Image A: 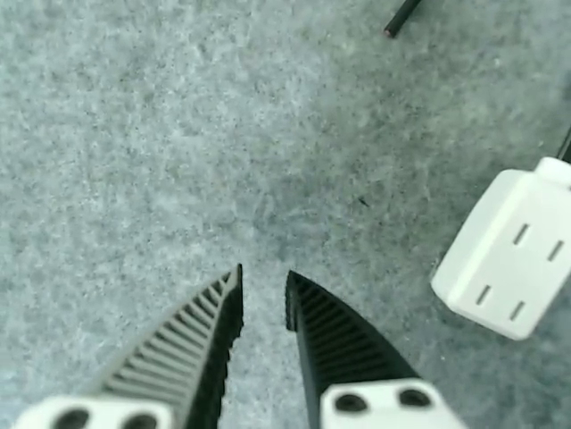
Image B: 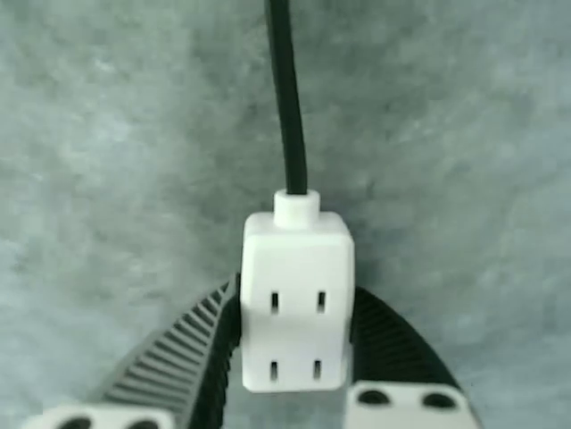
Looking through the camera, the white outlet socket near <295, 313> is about 3.8in away.
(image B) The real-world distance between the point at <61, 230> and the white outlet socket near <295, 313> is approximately 2.6in.
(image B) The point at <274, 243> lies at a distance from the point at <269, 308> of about 0.7in.
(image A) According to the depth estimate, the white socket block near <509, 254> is 4.4in from the camera.
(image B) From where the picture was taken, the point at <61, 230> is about 4.3in away.
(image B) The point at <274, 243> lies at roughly 3.6in from the camera.
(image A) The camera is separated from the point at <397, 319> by 5.2in.
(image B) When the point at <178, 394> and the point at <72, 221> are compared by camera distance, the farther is the point at <72, 221>.
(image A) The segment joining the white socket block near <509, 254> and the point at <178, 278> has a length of 3.9in.
